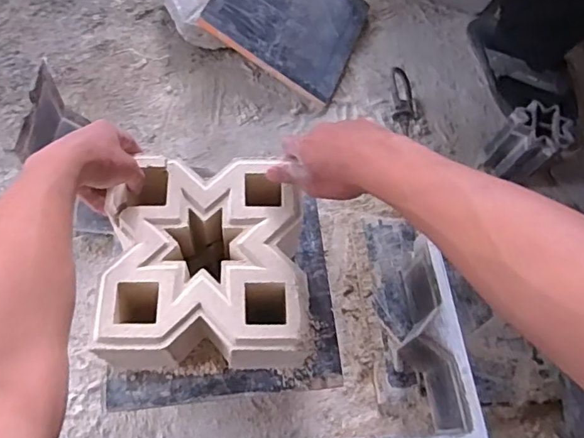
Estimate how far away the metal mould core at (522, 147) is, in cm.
75.5
